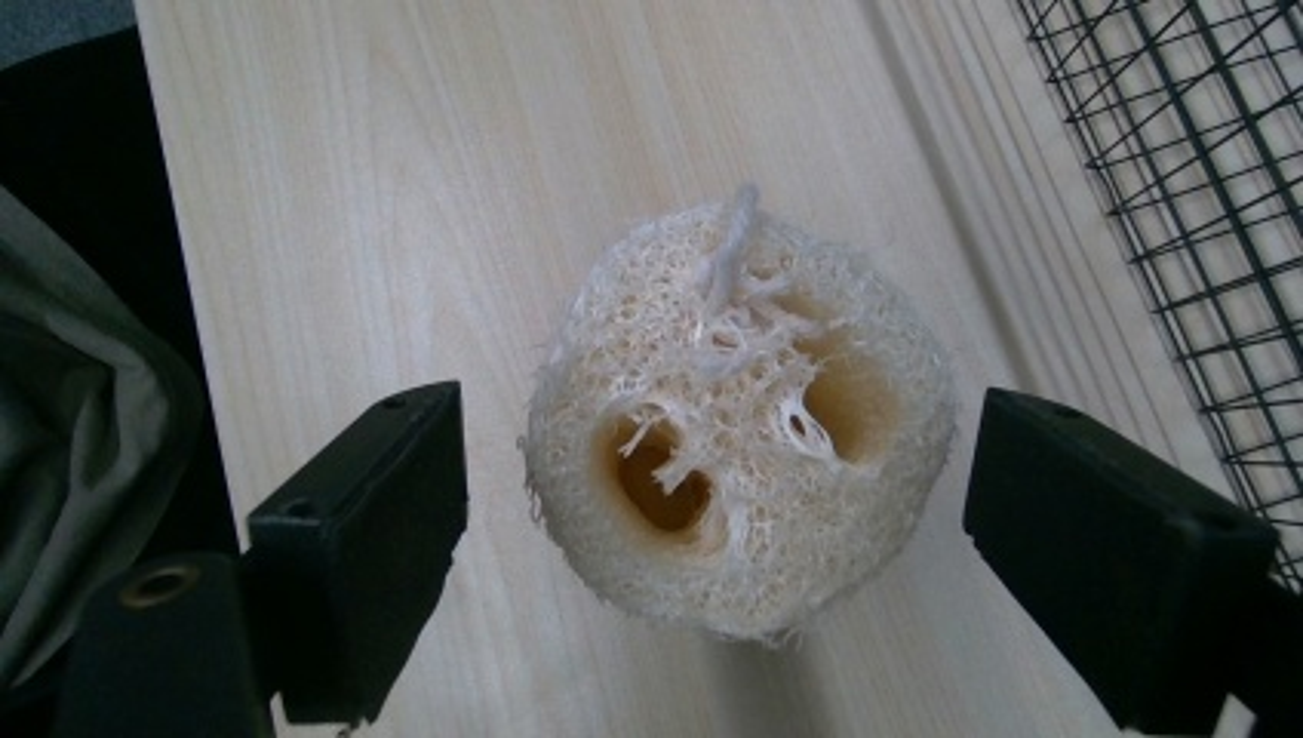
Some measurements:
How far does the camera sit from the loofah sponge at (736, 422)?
About 9.5 cm from the camera.

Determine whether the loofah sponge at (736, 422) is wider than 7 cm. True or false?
false

